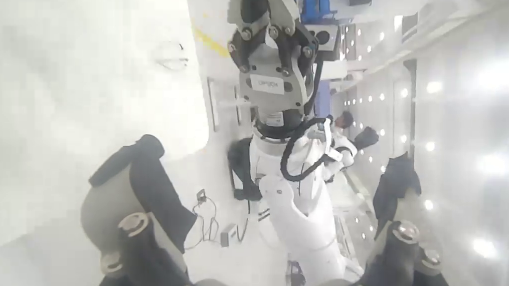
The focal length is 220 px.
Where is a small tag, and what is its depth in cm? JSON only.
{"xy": [270, 84], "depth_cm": 21.7}
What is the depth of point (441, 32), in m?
4.996
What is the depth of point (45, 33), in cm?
21.5
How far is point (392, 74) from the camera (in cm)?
629.2
